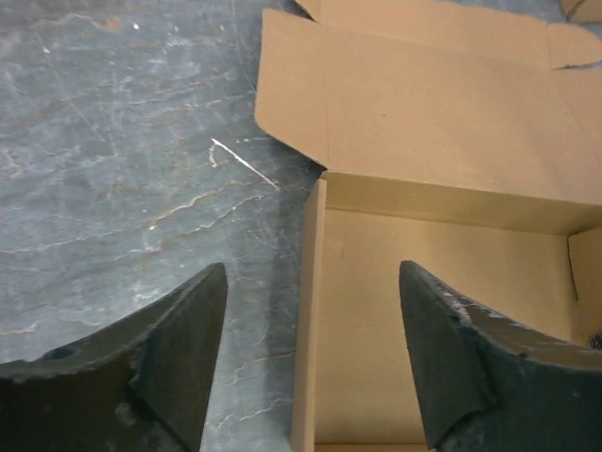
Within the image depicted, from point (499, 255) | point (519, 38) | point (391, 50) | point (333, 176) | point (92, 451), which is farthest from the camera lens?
point (519, 38)

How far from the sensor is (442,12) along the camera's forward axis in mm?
409

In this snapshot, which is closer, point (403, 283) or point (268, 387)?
point (403, 283)

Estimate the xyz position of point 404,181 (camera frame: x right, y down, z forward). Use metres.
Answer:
(0.075, -0.032, 0.289)

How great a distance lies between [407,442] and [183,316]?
26.2 cm

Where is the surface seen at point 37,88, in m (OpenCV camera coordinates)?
(-0.206, -0.107, 0.318)

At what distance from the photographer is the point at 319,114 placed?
0.30 metres

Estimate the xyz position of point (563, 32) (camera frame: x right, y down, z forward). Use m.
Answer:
(0.293, -0.216, 0.434)

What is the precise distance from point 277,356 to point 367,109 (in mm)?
203

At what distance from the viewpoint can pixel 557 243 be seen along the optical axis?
0.36m

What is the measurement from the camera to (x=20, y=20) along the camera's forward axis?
32.9cm

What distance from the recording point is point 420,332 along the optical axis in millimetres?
118

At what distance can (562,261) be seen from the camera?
361 mm

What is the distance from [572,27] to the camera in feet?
1.44

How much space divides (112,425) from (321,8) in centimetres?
39.6

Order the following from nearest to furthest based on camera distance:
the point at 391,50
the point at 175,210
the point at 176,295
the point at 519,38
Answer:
the point at 176,295, the point at 175,210, the point at 391,50, the point at 519,38

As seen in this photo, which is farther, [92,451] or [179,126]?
[179,126]

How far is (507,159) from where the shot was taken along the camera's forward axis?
1.058 ft

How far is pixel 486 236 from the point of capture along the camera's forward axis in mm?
353

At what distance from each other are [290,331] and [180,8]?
294mm

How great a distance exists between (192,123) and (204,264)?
0.12m

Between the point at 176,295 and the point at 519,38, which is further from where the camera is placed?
the point at 519,38

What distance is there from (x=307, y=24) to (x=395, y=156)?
156 mm
